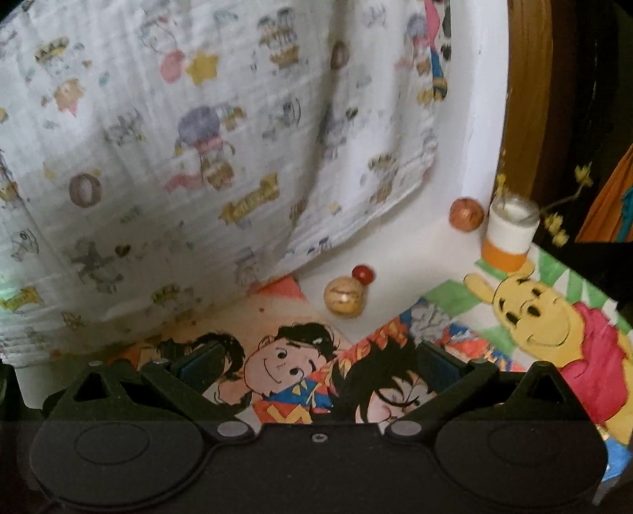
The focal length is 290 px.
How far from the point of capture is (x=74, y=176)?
0.620ft

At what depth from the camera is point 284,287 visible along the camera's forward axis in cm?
41.9

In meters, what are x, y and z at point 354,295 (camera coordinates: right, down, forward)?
(0.042, 0.027, 0.358)

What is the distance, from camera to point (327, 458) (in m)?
0.05

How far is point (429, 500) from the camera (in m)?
0.04

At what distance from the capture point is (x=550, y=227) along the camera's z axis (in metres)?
0.30

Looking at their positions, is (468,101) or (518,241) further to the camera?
(468,101)

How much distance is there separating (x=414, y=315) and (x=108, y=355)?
433 millimetres

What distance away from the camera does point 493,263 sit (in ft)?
1.40

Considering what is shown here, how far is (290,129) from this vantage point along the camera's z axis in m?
0.28

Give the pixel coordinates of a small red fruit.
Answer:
(363, 273)

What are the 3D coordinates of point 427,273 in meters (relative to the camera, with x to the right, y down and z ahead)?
(0.167, 0.000, 0.438)

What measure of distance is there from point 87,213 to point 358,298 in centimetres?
32.0

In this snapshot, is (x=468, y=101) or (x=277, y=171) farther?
(x=468, y=101)

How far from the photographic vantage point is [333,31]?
0.24 meters

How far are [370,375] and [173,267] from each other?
0.827ft

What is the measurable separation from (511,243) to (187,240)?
0.44 metres

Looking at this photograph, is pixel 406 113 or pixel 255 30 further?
pixel 406 113
